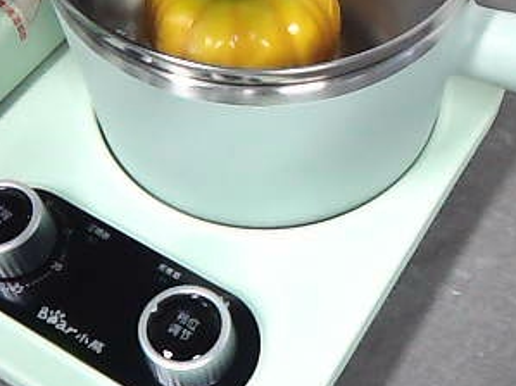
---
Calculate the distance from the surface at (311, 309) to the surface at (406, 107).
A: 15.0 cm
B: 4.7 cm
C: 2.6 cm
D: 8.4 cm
D

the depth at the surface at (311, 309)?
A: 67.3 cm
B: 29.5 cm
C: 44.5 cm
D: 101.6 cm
B

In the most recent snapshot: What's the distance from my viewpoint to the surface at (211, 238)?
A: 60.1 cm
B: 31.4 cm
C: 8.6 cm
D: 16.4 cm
B

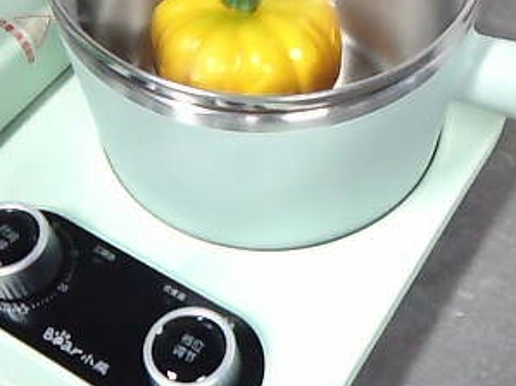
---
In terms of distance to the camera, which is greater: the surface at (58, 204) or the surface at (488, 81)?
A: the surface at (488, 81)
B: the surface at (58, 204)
B

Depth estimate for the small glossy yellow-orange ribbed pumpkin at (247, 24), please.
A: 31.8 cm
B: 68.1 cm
A

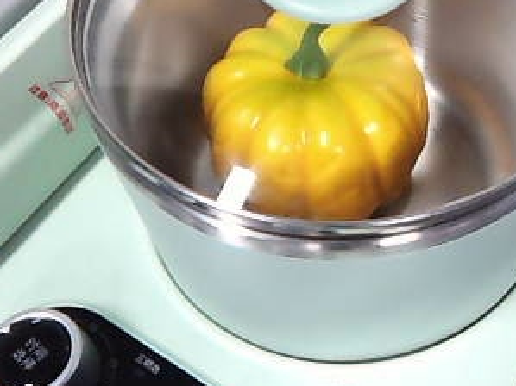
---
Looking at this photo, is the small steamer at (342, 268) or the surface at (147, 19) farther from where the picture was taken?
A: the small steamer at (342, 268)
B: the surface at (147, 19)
B

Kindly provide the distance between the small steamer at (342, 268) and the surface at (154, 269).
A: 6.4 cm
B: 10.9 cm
B

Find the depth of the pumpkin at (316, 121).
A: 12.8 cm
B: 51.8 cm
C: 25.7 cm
C

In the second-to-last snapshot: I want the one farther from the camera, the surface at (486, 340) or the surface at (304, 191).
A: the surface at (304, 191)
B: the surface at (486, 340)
B

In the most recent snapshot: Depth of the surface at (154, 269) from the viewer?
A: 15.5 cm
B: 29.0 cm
B

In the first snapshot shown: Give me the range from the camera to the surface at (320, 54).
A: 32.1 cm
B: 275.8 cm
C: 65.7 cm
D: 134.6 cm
A

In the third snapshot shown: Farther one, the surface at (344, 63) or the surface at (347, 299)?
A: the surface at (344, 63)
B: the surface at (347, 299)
A

